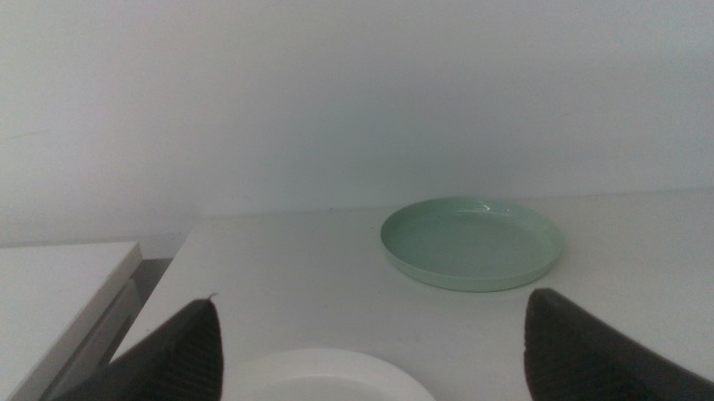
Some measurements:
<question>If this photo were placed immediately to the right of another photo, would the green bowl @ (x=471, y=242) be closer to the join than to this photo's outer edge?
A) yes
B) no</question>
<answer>B</answer>
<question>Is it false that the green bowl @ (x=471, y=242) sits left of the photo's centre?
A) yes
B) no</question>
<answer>A</answer>
